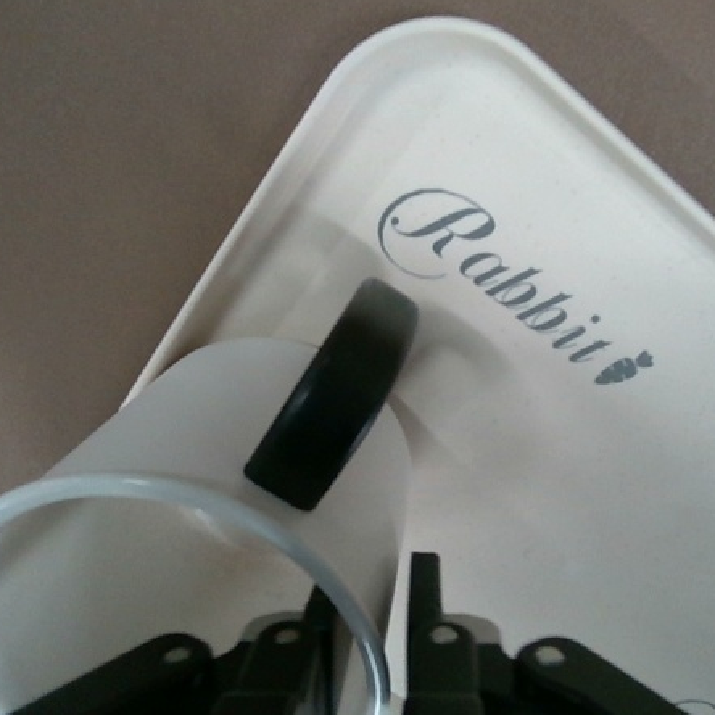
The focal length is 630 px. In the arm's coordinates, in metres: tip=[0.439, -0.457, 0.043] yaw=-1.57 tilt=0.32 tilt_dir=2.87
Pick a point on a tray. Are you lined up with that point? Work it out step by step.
Tray: at (669, 477)
Going straight down, the gripper lands at: (379, 611)
Error right in the picture ≈ 0.085 m
Error up in the picture ≈ 0.014 m
Picture right, in the arm's axes = (cos(yaw), sin(yaw)) = (cos(-1.57), sin(-1.57)) = (0.001, -1.000)
Picture up, in the arm's axes = (-sin(yaw), cos(yaw)) = (1.000, 0.001)
Move = error right * picture right + error up * picture up = 0.085 * (0.001, -1.000) + 0.014 * (1.000, 0.001) = (0.014, -0.085) m
New position = tip + move = (0.439, -0.457) + (0.014, -0.085) = (0.453, -0.542) m
Distance to move = sqrt(0.014^2 + (-0.085)^2) = 0.086 m
Lined up (within 0.02 m)? 0.086 >= 0.02, so no
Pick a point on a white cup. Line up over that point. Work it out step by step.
White cup: at (147, 538)
Going straight down, the gripper lands at: (379, 611)
Error right in the picture ≈ -0.075 m
Error up in the picture ≈ 0.003 m
Picture right, in the arm's axes = (cos(yaw), sin(yaw)) = (cos(-1.57), sin(-1.57)) = (0.001, -1.000)
Picture up, in the arm's axes = (-sin(yaw), cos(yaw)) = (1.000, 0.001)
Move = error right * picture right + error up * picture up = -0.075 * (0.001, -1.000) + 0.003 * (1.000, 0.001) = (0.003, 0.075) m
New position = tip + move = (0.439, -0.457) + (0.003, 0.075) = (0.442, -0.382) m
Distance to move = sqrt(0.003^2 + 0.075^2) = 0.075 m
Lined up before moving (within 0.02 m)? 0.075 >= 0.02, so no
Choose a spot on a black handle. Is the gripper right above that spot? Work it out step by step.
Black handle: at (322, 424)
Going straight down, the gripper lands at: (379, 611)
Error right in the picture ≈ -0.004 m
Error up in the picture ≈ 0.068 m
Picture right, in the arm's axes = (cos(yaw), sin(yaw)) = (cos(-1.57), sin(-1.57)) = (0.001, -1.000)
Picture up, in the arm's axes = (-sin(yaw), cos(yaw)) = (1.000, 0.001)
Move = error right * picture right + error up * picture up = -0.004 * (0.001, -1.000) + 0.068 * (1.000, 0.001) = (0.068, 0.004) m
New position = tip + move = (0.439, -0.457) + (0.068, 0.004) = (0.507, -0.453) m
Distance to move = sqrt(0.068^2 + 0.004^2) = 0.068 m
Lined up (within 0.02 m)? 0.068 >= 0.02, so no
